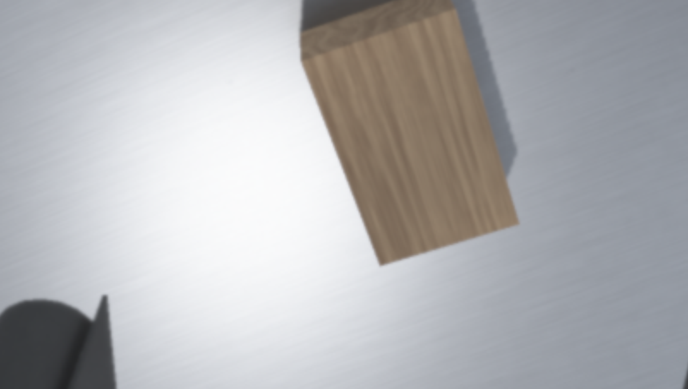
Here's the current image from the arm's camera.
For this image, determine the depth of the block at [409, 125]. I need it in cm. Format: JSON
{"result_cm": 18.2}
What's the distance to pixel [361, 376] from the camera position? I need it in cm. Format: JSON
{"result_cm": 23.4}
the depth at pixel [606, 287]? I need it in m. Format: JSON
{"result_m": 0.224}
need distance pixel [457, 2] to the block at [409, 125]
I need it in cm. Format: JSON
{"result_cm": 2.7}
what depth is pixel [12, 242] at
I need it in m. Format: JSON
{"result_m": 0.209}
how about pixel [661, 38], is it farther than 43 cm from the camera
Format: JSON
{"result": false}
